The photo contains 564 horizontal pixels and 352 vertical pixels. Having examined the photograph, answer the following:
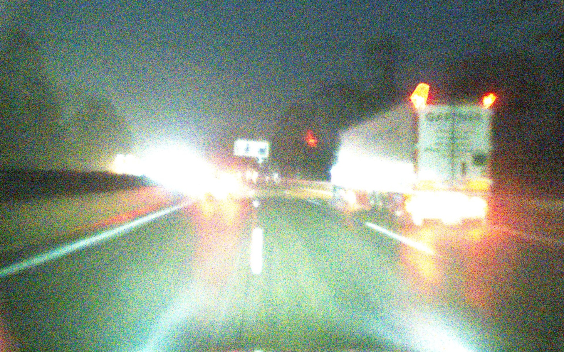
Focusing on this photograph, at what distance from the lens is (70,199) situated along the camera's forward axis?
43.5ft

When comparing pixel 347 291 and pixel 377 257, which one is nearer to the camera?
pixel 347 291

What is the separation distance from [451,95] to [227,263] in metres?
9.10

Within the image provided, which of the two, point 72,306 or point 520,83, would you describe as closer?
point 72,306

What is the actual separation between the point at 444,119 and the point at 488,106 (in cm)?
143

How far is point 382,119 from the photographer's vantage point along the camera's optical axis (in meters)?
19.0

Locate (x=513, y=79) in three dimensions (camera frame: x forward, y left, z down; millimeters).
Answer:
(12351, -5896, -2323)

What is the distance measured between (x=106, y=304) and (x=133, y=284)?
3.03ft

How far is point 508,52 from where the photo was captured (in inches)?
552

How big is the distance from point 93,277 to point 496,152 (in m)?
11.9

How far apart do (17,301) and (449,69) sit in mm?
12295

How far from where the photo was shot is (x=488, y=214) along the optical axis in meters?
14.3

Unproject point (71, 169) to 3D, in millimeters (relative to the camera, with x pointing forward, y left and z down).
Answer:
(17270, 7835, -131)

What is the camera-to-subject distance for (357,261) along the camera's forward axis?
8.67 m

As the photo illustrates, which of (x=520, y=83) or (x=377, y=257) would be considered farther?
(x=520, y=83)

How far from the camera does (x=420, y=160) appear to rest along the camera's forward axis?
1418 cm

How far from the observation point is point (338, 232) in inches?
519

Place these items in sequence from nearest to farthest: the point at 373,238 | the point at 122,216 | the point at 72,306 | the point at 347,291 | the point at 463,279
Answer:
1. the point at 72,306
2. the point at 347,291
3. the point at 463,279
4. the point at 373,238
5. the point at 122,216

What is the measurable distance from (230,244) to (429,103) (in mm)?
7319

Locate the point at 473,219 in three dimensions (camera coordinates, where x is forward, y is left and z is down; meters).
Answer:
(14.31, -5.65, 1.35)

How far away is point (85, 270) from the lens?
7.79 meters

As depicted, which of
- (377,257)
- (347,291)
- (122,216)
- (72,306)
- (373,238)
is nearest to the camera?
(72,306)

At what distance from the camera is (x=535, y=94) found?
1395cm
